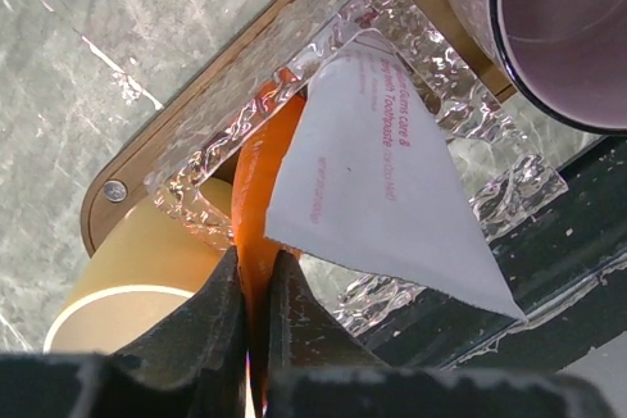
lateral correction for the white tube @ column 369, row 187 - right
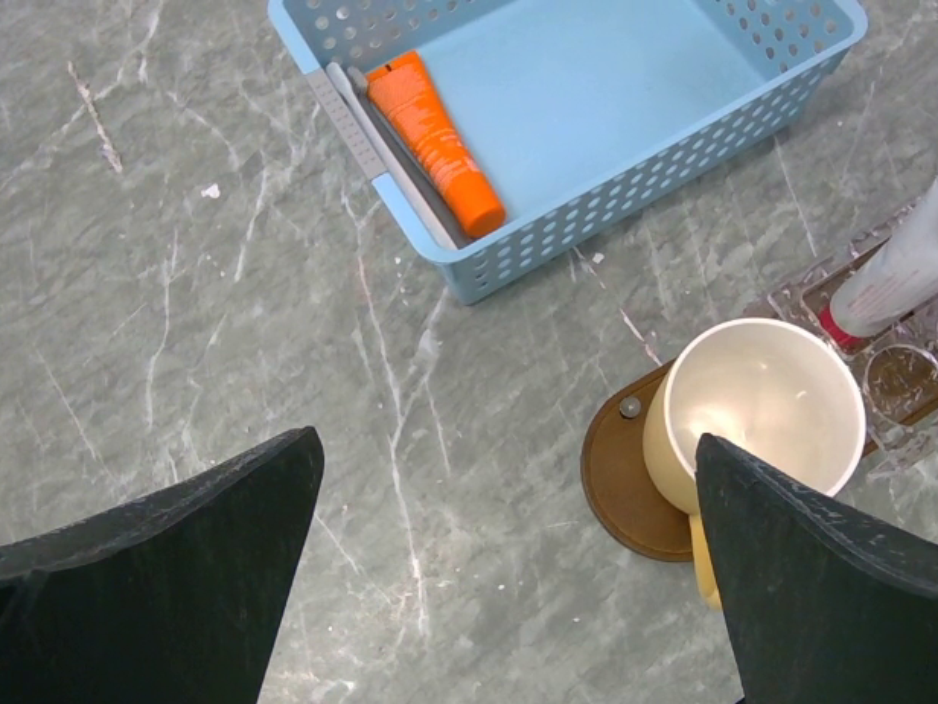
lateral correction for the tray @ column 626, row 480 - right
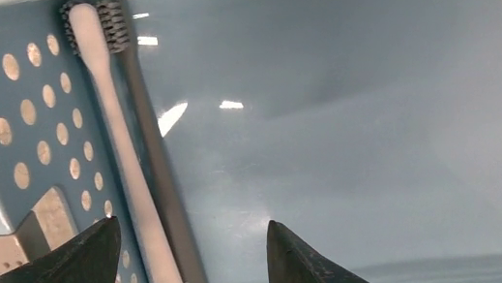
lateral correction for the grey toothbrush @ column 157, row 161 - left
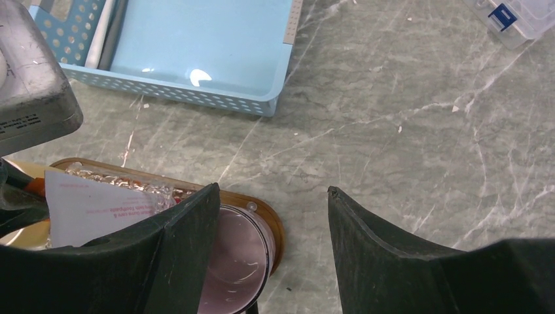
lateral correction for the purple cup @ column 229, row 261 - left
